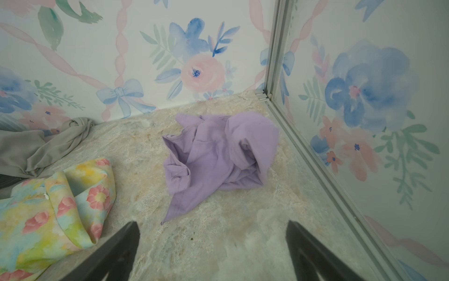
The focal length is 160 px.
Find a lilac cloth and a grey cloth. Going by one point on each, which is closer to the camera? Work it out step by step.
Lilac cloth: at (223, 148), depth ≈ 35.0 cm
Grey cloth: at (27, 154), depth ≈ 42.1 cm
Depths: 35.0 < 42.1
Closer to the camera: lilac cloth
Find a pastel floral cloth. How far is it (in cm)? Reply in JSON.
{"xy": [55, 211], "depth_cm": 27.4}
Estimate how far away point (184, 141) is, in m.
0.36
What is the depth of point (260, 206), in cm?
31.2
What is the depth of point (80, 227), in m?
0.26
